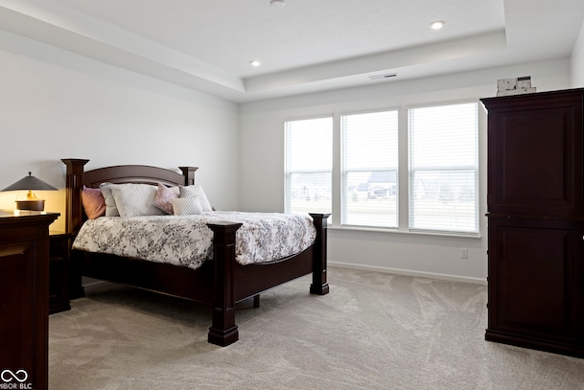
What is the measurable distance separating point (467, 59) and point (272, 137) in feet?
10.3

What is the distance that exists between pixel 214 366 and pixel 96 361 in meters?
0.80

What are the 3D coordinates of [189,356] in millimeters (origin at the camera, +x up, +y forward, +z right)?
(-1115, 2660, -705)

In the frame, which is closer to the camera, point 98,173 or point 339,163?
point 98,173

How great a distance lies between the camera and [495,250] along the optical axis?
9.62 ft

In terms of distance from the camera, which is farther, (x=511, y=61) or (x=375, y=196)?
(x=375, y=196)

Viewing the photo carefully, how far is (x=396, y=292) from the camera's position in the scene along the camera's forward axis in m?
4.31

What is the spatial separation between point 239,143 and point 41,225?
16.5 ft

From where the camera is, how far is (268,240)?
11.2ft

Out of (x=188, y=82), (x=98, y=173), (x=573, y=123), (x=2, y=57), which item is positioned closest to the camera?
(x=573, y=123)

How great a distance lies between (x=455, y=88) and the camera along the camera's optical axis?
4914 millimetres

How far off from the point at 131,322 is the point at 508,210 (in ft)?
10.5

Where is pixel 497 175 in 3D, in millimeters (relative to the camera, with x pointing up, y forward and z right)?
(147, 2934, 1572)

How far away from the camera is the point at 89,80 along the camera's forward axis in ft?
14.6

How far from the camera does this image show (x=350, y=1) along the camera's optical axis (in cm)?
346

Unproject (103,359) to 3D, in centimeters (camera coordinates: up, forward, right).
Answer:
(-111, 260, -127)

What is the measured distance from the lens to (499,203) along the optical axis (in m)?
2.93

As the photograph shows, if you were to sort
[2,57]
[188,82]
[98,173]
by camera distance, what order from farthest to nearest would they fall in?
[188,82], [98,173], [2,57]

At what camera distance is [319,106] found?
5948 mm

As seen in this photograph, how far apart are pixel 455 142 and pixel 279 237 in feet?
9.18

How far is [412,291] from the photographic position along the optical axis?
14.3ft

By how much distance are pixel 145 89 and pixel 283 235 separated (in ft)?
9.71
